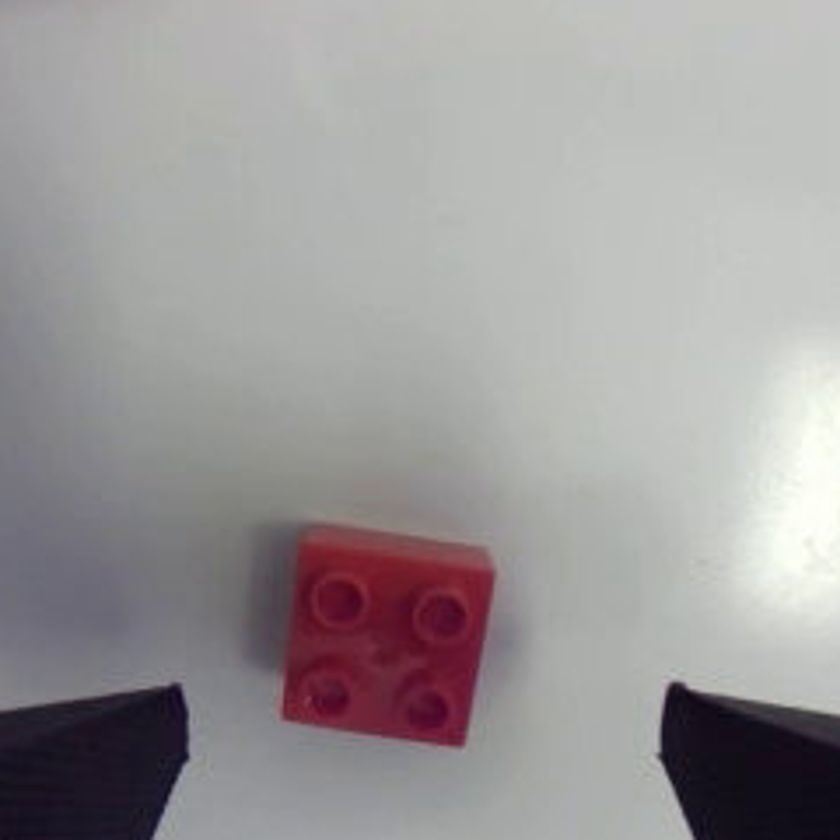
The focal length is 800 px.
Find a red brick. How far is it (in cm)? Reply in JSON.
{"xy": [390, 628], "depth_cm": 12.6}
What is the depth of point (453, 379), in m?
0.14
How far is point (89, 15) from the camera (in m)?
0.13
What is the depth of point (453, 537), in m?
0.14
